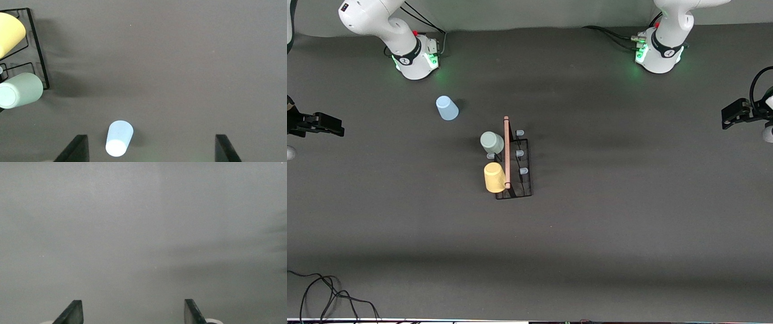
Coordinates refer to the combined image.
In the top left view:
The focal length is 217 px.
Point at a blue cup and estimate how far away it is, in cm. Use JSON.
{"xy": [119, 138], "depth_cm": 59.6}
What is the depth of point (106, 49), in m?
0.588
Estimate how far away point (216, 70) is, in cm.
61.1
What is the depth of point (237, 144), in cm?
69.5
